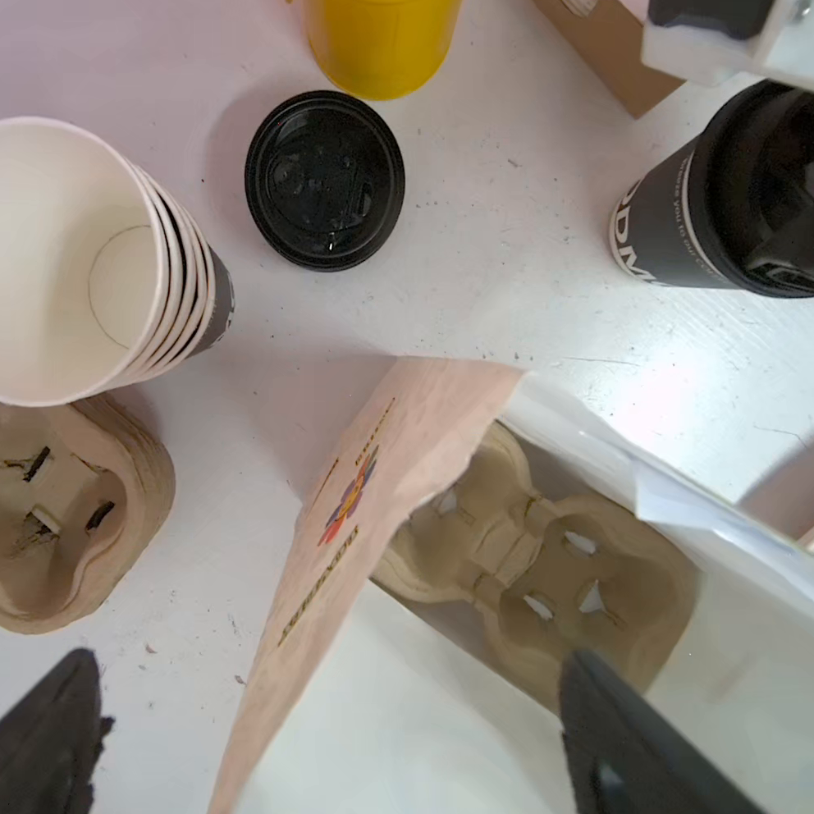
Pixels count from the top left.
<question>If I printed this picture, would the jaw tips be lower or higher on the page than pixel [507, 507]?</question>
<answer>lower</answer>
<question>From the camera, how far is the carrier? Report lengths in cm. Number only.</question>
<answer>33.2</answer>
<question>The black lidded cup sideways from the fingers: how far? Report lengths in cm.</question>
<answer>right 16.5</answer>
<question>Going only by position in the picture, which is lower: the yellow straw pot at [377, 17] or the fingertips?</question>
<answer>the fingertips</answer>
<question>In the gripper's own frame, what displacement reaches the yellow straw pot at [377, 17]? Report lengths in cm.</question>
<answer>right 2.4, up 11.2, forward 25.2</answer>
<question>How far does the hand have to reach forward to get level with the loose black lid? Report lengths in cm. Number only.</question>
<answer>27.6</answer>
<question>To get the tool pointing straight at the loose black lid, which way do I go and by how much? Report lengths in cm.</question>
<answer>left 0.2, up 3.7</answer>
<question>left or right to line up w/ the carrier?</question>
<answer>right</answer>
